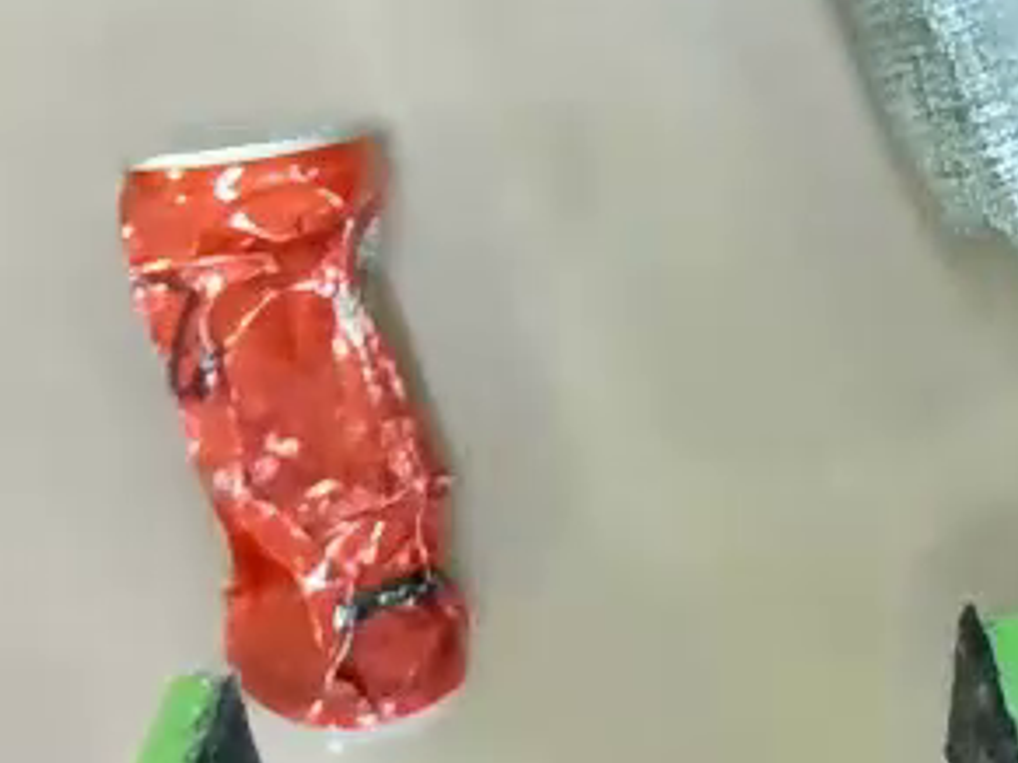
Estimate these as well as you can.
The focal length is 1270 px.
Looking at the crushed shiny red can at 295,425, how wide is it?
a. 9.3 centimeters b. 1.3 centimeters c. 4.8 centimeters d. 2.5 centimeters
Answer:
c
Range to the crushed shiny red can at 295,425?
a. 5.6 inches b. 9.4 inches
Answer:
b
